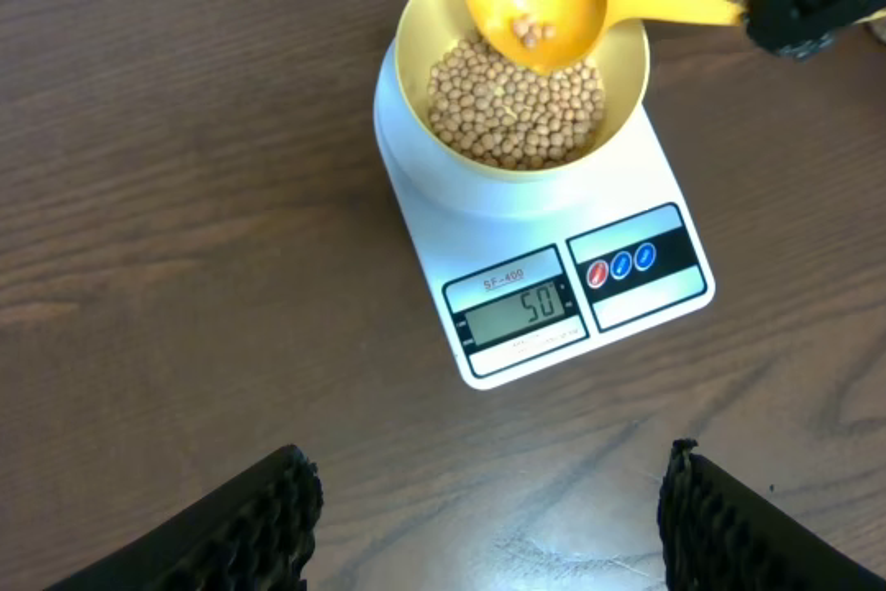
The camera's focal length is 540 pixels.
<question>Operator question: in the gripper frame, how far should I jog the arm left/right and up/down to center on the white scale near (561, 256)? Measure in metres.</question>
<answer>right: 0.037 / down: 0.038</answer>
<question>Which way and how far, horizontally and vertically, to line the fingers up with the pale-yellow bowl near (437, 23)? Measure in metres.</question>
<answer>left: 0.029 / up: 0.078</answer>
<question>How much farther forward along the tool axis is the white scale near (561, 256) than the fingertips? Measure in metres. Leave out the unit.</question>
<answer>0.204</answer>
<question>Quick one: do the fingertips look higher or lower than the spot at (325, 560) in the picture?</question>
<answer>higher</answer>
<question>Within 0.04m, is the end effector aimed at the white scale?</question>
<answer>nope</answer>
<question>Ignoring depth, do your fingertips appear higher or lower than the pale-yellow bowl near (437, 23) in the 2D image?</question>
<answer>lower</answer>
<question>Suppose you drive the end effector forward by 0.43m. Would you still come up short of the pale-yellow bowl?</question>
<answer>nope</answer>
